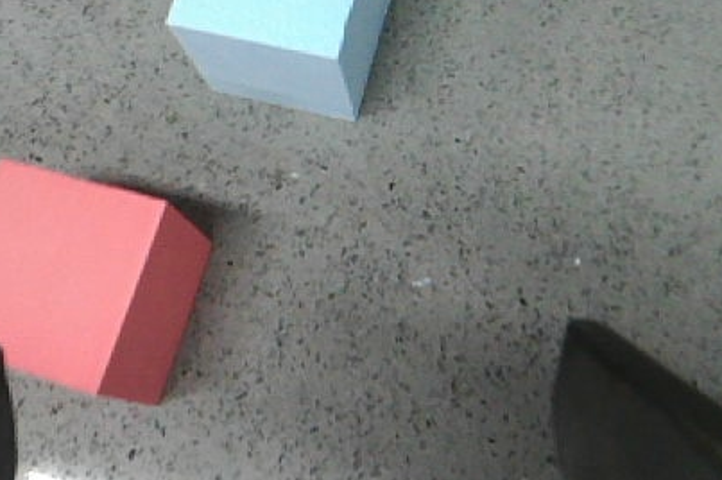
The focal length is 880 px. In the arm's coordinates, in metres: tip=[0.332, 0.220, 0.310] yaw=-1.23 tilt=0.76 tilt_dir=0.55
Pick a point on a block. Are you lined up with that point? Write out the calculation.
Block: at (76, 273)
Going straight down, the gripper lands at: (413, 466)
Error right in the image ≈ -0.093 m
Error up in the image ≈ 0.054 m
Image right, in the arm's axes = (cos(yaw), sin(yaw)) = (cos(-1.23), sin(-1.23)) = (0.334, -0.942)
Image up, in the arm's axes = (-sin(yaw), cos(yaw)) = (0.942, 0.334)
Move = error right × image right + error up × image up = -0.093 × (0.334, -0.942) + 0.054 × (0.942, 0.334) = (0.020, 0.106) m
Goal = tip + move = (0.332, 0.220) + (0.020, 0.106) = (0.352, 0.326) m
Length of the move = √(0.020² + 0.106²) = 0.108 m
Lined up (within 0.02 m)? 0.108 ≥ 0.02, so no
